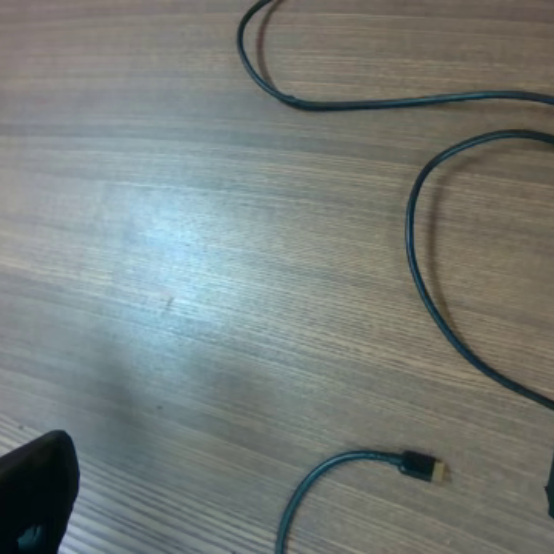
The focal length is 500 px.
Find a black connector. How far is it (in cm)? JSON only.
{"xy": [420, 467], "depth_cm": 31.8}
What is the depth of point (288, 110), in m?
0.425
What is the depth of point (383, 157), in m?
0.388
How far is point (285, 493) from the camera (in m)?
0.342
